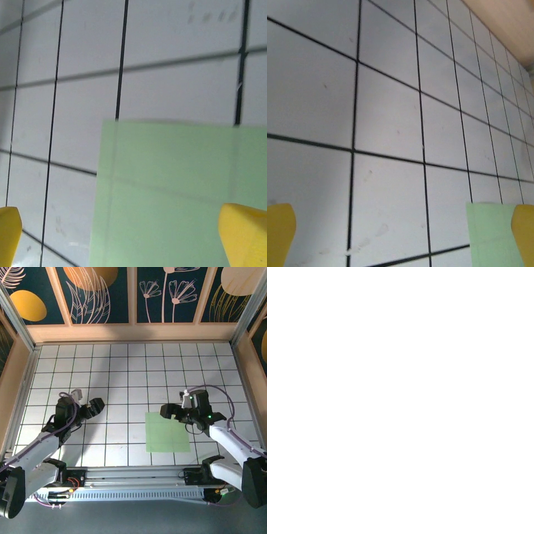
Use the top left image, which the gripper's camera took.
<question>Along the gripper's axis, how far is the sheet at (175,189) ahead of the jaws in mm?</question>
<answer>62</answer>
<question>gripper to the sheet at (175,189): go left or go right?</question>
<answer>right</answer>
